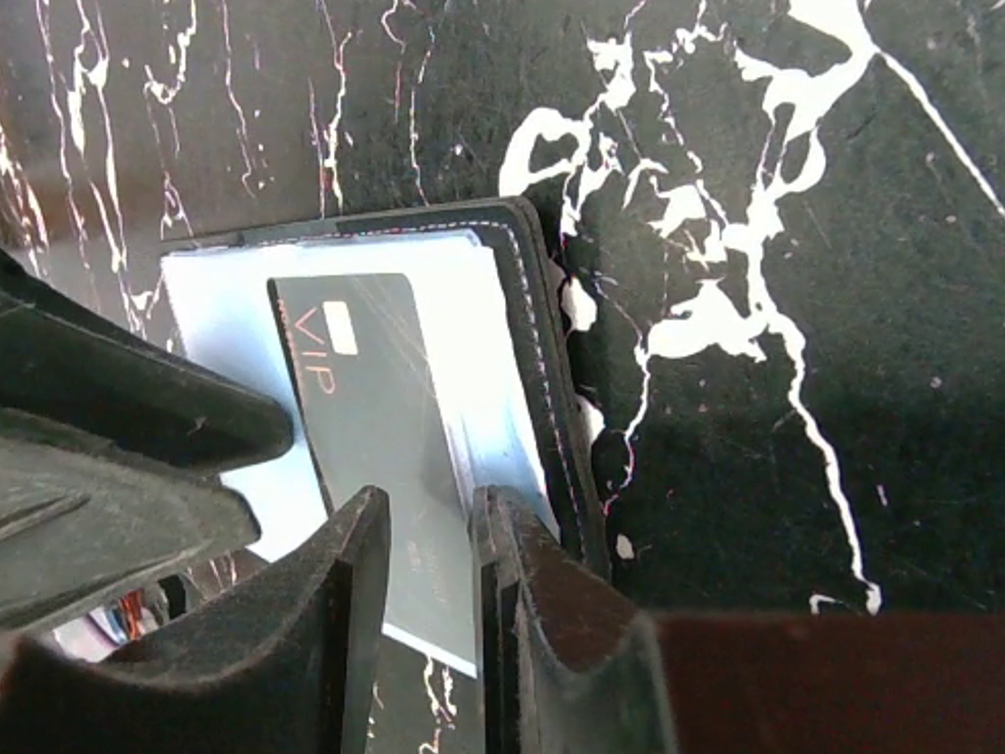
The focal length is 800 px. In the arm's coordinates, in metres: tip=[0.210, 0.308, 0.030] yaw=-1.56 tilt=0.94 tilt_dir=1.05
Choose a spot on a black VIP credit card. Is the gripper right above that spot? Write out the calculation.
Black VIP credit card: pixel (353, 333)
Going straight down, the gripper lands at: (460, 488)
Offset right in the picture ~ -0.030 m
Offset up in the picture ~ 0.023 m
Picture right, in the arm's axes = (cos(yaw), sin(yaw)) = (cos(-1.56), sin(-1.56)) = (0.011, -1.000)
Picture up, in the arm's axes = (-sin(yaw), cos(yaw)) = (1.000, 0.011)
Move = offset right * picture right + offset up * picture up = -0.030 * (0.011, -1.000) + 0.023 * (1.000, 0.011) = (0.023, 0.030) m
New position = tip + move = (0.210, 0.308) + (0.023, 0.030) = (0.233, 0.338) m
Length of the move = sqrt(0.023**2 + 0.030**2) = 0.038 m
Lined up (within 0.02 m)? 0.038 >= 0.02, so no
